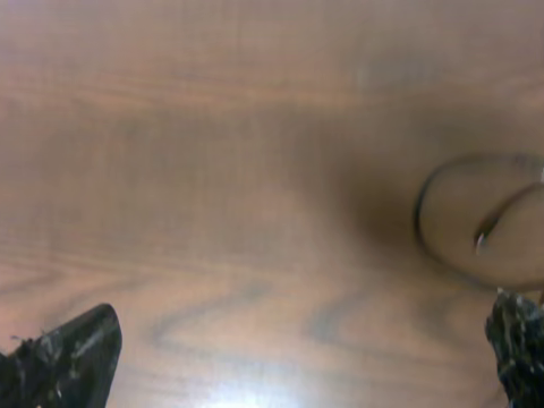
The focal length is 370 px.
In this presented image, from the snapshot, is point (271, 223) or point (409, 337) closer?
point (409, 337)

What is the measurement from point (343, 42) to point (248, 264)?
0.255 m

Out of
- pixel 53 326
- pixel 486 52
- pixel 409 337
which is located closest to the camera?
pixel 409 337

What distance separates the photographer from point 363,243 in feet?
1.050

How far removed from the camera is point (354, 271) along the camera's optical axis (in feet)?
1.027

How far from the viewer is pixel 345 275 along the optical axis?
0.313 meters

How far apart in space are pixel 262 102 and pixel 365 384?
0.908 feet

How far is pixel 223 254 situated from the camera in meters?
0.334

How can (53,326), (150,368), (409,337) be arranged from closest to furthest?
1. (409,337)
2. (150,368)
3. (53,326)

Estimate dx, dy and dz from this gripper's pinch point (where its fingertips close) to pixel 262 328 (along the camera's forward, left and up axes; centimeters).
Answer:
(21.4, 1.3, -6.9)

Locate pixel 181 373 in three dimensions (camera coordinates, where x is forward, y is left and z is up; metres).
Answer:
(0.307, 0.074, -0.140)

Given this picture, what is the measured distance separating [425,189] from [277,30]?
239 millimetres

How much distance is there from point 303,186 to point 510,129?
0.674ft

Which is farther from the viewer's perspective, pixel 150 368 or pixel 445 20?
pixel 445 20

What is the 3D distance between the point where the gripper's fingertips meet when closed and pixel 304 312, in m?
0.222

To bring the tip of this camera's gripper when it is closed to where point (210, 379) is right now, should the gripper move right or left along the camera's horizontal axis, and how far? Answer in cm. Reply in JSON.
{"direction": "left", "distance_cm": 5.6}

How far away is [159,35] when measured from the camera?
16.74 inches

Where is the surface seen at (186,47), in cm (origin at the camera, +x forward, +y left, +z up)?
(41.5, 9.5, 17.5)

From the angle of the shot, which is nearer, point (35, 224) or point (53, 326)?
point (53, 326)

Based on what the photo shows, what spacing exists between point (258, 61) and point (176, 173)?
0.493ft

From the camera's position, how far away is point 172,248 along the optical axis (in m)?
0.342

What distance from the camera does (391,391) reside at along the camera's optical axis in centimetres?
28.0

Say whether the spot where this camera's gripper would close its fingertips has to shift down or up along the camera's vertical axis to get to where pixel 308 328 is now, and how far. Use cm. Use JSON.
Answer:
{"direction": "down", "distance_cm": 6.9}

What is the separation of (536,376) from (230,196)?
0.294m

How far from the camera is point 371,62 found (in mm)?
378

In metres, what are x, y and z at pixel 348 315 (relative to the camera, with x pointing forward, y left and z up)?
(0.302, -0.064, -0.093)

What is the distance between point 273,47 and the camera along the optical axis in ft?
1.312
